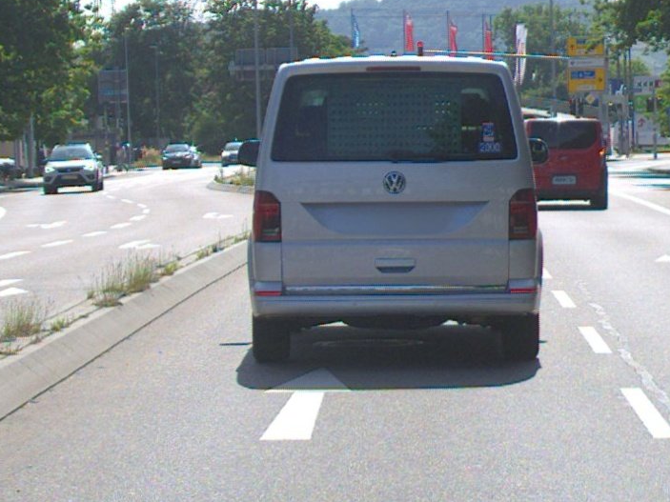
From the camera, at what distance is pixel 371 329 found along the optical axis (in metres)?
19.7

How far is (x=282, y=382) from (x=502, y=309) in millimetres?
1390

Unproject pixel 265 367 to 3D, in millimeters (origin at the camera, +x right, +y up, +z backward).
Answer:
(-430, -715, -20349)

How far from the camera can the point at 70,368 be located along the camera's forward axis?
1921 centimetres

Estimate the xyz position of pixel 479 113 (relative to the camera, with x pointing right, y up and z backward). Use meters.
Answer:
(0.87, 0.82, -19.67)

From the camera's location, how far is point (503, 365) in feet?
66.2

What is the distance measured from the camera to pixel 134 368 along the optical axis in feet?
66.7

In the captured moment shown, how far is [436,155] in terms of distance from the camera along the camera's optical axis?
1958 cm

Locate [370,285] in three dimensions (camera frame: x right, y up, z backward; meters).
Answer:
(0.21, -0.20, -19.59)

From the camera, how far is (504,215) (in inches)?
772

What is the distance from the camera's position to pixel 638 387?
1850cm

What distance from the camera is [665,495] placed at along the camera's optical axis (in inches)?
517

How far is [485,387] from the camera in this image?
18.6 m
